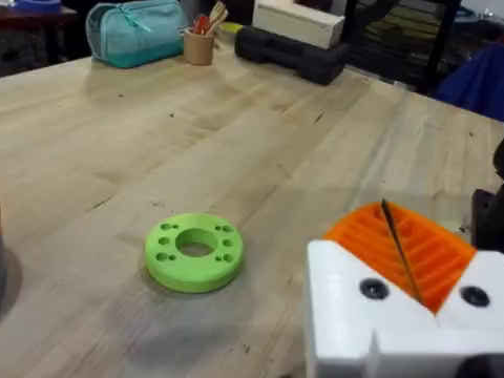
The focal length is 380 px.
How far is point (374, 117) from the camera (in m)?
0.733
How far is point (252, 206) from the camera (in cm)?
44.1
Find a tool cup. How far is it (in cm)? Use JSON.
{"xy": [198, 44], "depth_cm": 74.3}
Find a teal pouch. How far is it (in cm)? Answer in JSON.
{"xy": [137, 29], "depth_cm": 67.3}
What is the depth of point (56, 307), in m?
0.293
